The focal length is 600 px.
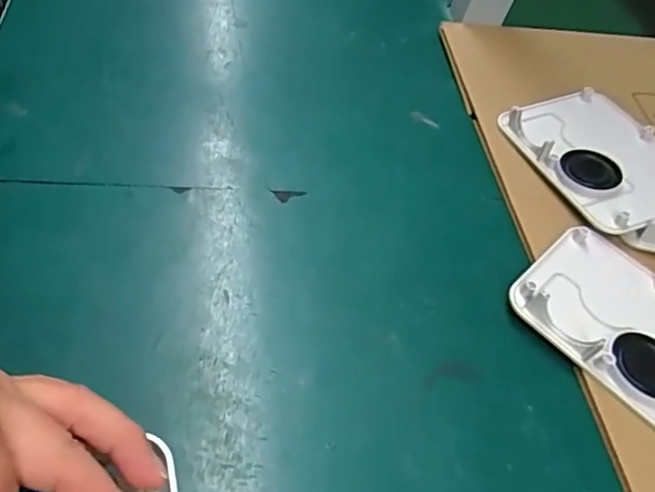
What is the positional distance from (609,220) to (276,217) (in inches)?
8.57

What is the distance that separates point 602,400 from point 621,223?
0.124 m

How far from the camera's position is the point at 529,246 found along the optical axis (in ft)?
1.336

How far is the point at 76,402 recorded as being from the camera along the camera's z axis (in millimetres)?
238

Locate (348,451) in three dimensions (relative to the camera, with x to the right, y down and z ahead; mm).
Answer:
(9, 104, 318)

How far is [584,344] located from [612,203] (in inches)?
4.70

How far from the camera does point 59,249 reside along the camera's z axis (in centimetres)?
35.0

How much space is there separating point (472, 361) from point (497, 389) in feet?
0.062

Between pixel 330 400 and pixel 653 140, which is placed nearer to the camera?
pixel 330 400

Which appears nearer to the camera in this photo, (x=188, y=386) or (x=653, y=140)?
(x=188, y=386)

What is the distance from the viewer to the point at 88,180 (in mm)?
385

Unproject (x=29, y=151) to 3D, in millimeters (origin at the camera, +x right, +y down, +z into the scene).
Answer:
(-205, -64, 385)

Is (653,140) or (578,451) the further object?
(653,140)

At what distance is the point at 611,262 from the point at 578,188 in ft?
0.181

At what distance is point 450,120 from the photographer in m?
0.485

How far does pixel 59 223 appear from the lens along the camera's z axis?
1.187 feet

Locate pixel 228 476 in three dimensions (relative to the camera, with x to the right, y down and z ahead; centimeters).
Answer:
(-4.9, 11.2, 29.6)

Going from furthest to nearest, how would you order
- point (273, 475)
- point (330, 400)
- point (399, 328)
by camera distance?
1. point (399, 328)
2. point (330, 400)
3. point (273, 475)

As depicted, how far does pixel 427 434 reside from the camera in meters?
0.331

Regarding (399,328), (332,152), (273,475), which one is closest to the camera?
(273,475)

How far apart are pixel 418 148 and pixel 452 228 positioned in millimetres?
71

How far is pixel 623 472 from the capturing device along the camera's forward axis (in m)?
0.333

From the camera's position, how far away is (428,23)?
56.6 centimetres
